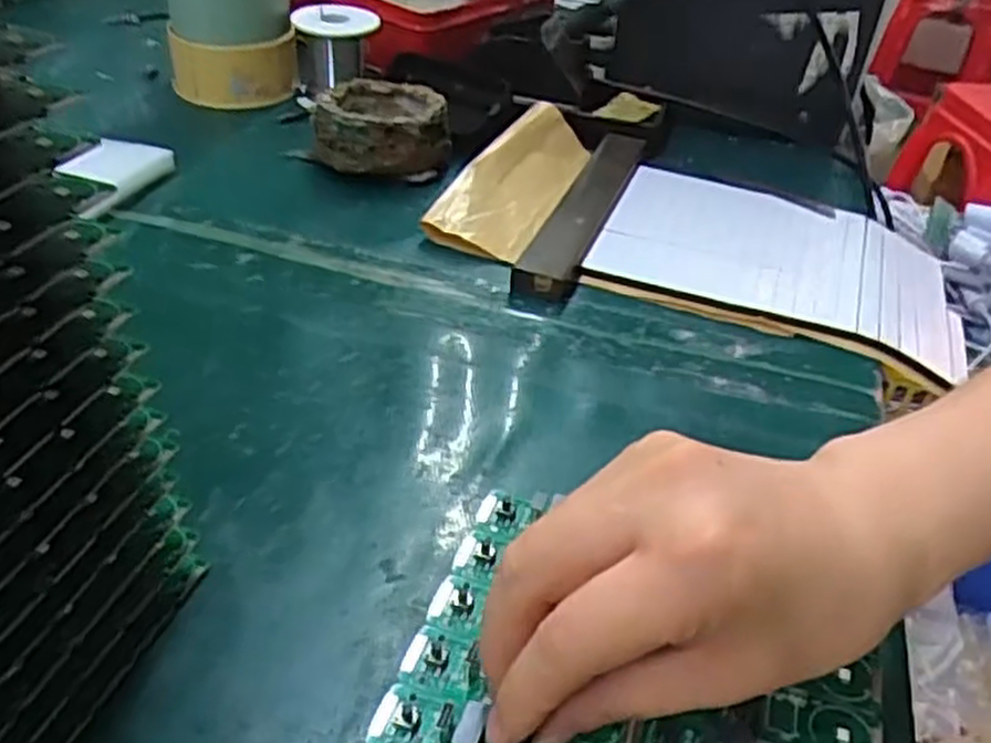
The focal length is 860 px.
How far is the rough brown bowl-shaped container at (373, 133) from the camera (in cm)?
59.2
